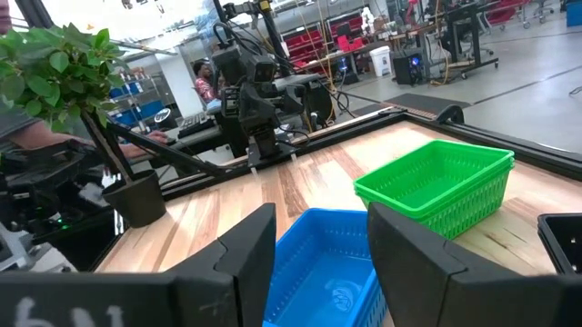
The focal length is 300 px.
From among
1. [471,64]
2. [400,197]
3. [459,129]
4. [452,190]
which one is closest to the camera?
[452,190]

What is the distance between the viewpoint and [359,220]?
34.2cm

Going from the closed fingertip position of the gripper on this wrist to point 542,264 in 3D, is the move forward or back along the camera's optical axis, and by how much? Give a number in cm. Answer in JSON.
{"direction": "forward", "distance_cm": 16.1}

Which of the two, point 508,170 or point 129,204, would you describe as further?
point 129,204

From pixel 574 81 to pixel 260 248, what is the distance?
3.963 meters

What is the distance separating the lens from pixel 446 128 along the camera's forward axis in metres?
0.639

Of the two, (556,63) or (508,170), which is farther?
(556,63)

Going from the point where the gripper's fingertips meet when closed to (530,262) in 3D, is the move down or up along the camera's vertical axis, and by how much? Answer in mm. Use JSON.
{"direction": "down", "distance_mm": 75}

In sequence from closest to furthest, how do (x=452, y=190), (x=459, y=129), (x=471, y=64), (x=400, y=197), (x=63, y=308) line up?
(x=63, y=308) < (x=452, y=190) < (x=400, y=197) < (x=459, y=129) < (x=471, y=64)

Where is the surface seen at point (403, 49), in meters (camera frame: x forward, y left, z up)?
(4.176, -1.595, 1.653)

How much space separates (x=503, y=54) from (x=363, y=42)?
201.4 cm

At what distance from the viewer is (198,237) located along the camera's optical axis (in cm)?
56.0

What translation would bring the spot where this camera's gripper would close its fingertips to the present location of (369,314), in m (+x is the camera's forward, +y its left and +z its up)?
(0.138, -0.055, -0.109)

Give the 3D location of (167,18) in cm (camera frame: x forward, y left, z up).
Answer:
(389.2, 166.1, 195.8)

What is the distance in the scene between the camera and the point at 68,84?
53.2 centimetres

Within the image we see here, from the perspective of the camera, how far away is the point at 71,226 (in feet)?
2.650

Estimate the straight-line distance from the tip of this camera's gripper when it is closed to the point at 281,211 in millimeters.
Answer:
448

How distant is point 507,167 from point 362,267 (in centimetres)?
20.5

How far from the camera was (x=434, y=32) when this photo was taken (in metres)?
4.118

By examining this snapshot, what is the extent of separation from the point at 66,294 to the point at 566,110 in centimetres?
322.6

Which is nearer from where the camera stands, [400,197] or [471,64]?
[400,197]

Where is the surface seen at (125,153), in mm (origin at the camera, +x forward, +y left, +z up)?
(777, 445, 29)

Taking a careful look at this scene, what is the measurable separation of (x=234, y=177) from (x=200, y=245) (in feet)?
0.987

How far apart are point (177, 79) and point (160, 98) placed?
13.66 inches

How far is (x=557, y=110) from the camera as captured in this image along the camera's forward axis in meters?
2.369

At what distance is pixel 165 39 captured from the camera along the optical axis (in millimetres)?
3972

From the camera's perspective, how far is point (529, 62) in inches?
138.73
